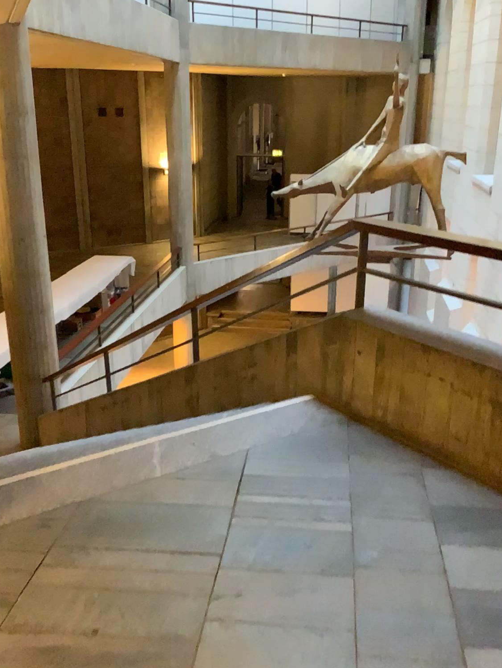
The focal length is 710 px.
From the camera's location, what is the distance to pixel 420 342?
10.5 feet

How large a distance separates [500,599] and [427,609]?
0.24 m

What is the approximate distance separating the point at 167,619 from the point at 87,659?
0.26m

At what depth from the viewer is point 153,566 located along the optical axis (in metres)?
2.37

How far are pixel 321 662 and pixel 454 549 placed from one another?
2.39ft

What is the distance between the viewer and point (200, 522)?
2623 mm

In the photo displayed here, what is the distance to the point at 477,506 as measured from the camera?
8.95 feet

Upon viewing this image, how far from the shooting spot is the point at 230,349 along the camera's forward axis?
15.4 ft

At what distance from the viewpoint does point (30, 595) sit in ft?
7.36

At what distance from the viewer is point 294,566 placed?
7.77 feet

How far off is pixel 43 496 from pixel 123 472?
344mm

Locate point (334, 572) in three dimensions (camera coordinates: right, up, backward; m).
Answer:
(0.28, -0.79, -2.33)

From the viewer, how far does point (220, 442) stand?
325 cm

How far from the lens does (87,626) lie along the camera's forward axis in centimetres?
211

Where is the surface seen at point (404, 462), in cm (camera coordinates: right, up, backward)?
(67, -56, -308)

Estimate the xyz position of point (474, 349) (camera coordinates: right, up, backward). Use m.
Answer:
(0.94, -0.07, -2.97)

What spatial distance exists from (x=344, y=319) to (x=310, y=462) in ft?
2.80
